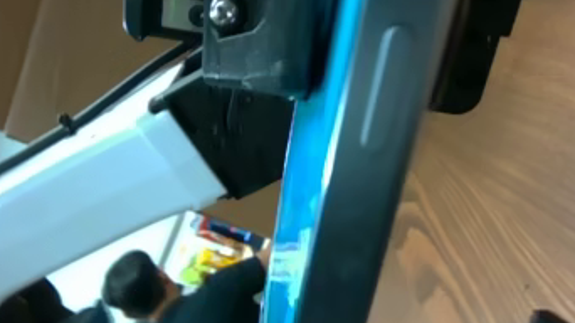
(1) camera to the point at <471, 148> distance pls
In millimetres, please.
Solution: 649 mm
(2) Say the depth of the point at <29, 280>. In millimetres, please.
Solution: 282 mm
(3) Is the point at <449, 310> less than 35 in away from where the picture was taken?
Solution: Yes
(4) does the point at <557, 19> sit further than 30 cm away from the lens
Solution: Yes
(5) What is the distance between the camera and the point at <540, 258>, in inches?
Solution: 18.2 in
